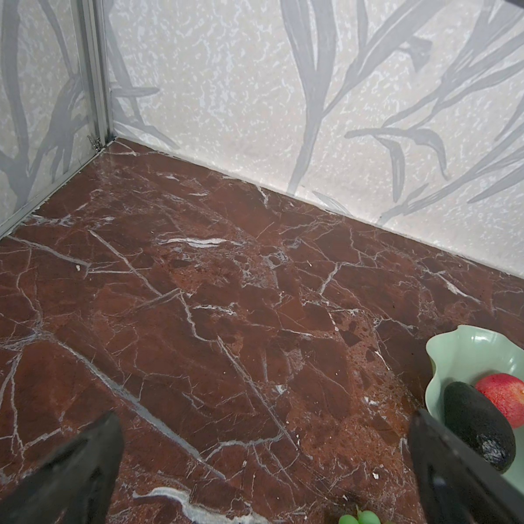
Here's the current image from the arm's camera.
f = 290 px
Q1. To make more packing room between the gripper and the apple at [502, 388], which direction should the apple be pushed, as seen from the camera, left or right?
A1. right

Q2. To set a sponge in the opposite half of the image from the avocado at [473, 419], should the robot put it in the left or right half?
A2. left

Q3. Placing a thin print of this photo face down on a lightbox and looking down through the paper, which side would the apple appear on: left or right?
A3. left

